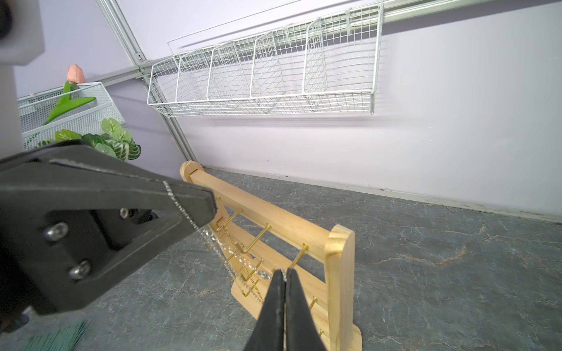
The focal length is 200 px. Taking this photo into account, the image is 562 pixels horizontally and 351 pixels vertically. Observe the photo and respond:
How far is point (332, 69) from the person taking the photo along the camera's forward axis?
1.440ft

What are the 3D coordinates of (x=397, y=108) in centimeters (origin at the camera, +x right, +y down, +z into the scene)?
(25.3, -12.6, 43.1)

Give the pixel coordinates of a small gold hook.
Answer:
(232, 218)

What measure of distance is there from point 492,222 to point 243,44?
2.138ft

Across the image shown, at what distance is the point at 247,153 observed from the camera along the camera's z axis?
713 millimetres

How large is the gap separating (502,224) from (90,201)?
2.054ft

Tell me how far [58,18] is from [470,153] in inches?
40.28

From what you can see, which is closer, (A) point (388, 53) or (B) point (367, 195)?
(A) point (388, 53)

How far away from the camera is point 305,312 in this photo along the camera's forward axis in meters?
0.07

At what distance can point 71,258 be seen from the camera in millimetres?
85

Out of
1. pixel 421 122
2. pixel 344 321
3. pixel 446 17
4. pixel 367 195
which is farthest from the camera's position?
pixel 367 195

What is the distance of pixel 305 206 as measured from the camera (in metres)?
0.55

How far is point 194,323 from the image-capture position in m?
0.38

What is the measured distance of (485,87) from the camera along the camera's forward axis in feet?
1.13

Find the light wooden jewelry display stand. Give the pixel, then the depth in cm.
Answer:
(339, 273), 13.6 cm

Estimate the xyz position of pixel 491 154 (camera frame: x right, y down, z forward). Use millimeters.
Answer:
(419, -29, 394)

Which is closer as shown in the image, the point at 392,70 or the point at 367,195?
the point at 392,70

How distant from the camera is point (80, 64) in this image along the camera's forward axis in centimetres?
54.2

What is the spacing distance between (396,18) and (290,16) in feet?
0.65
